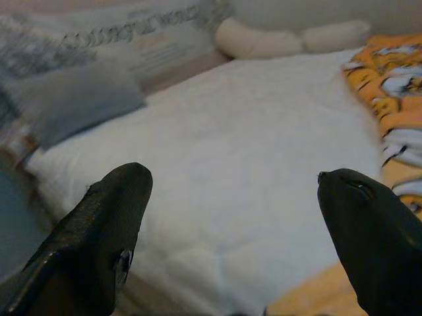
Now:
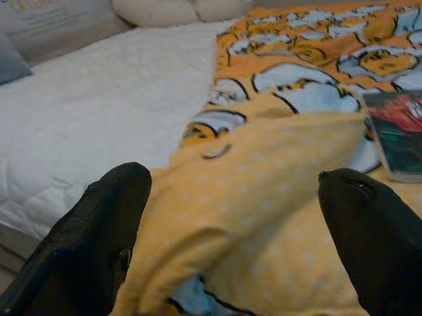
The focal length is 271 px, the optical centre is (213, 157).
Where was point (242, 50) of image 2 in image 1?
[405, 89]
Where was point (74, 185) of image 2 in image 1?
[229, 250]
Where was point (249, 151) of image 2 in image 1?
out of view
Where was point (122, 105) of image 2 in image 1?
[258, 147]
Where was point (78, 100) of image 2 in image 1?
[202, 137]
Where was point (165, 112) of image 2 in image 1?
[319, 163]
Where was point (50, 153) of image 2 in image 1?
[190, 201]
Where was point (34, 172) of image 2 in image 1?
[175, 222]
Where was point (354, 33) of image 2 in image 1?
out of view
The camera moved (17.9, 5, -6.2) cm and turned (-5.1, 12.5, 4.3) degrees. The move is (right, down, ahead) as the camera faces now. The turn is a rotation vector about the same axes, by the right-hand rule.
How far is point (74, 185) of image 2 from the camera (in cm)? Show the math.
In image 1: (229, 250)
Lens distortion: small
Without the rotation = (229, 250) rotated by (5.1, -12.5, -4.3) degrees = (176, 225)
Parallax in x = 176 - 74 = 102 px
Pixels from centre = 176 - 213 = -37 px
Depth = (focal length · move right - pixels from centre · move ahead) / parallax = (271 · 17.9 - (-37) · (-6.2)) / 102 = (4850.9 - 229.4) / 102 = 4621.5 / 102 = 45.3 cm
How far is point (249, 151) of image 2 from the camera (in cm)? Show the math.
In image 1: out of view, so can't triangulate
Depth by eye ≈ 31.5 cm
